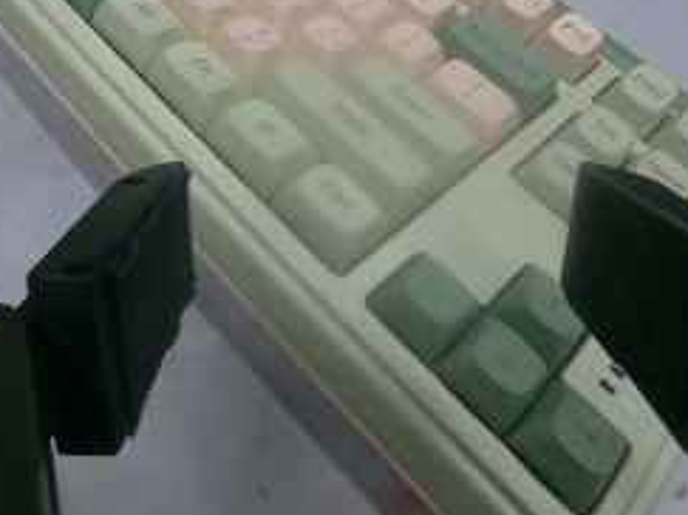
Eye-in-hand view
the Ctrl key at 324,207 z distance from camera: 133 mm
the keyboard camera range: 168 mm
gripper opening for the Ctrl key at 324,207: 22 mm
